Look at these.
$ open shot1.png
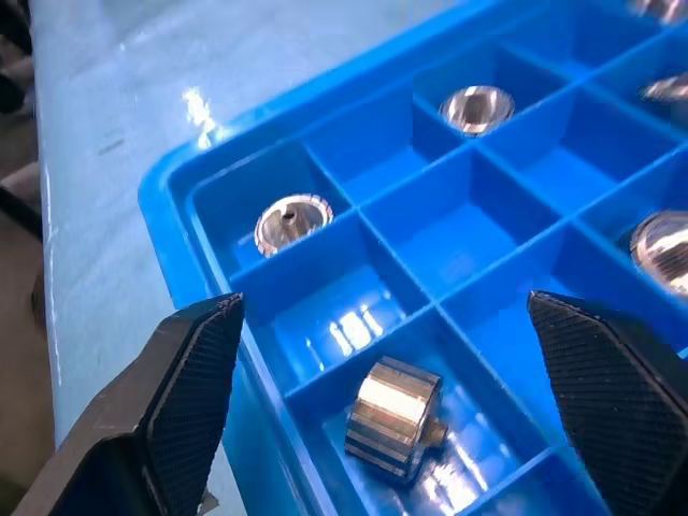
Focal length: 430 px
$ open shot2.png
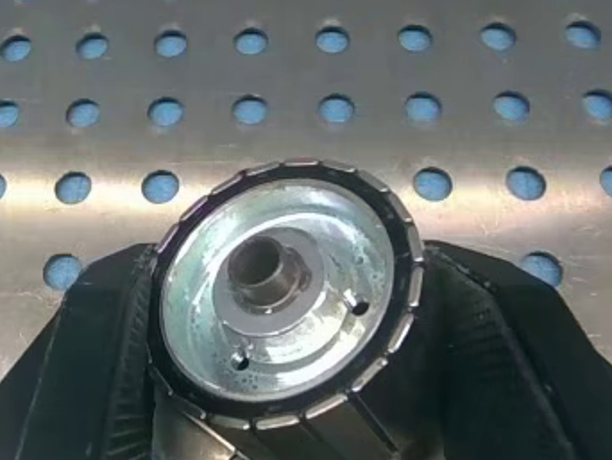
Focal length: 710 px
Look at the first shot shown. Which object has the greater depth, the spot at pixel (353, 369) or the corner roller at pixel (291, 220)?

The corner roller at pixel (291, 220)

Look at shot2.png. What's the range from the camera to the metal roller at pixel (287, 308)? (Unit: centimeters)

8.7 centimeters

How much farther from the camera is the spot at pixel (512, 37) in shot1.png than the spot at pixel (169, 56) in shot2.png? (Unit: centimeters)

6.0 centimeters

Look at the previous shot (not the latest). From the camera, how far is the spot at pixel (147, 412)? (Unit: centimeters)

6.1 centimeters

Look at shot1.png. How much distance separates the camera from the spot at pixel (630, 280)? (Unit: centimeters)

13.2 centimeters

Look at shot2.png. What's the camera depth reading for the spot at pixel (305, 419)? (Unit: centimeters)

8.2 centimeters

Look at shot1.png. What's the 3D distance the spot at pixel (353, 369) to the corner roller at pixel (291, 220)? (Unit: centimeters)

7.2 centimeters

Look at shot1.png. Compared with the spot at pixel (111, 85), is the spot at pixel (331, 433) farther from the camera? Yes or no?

No

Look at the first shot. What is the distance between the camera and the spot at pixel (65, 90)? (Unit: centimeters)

33.3 centimeters

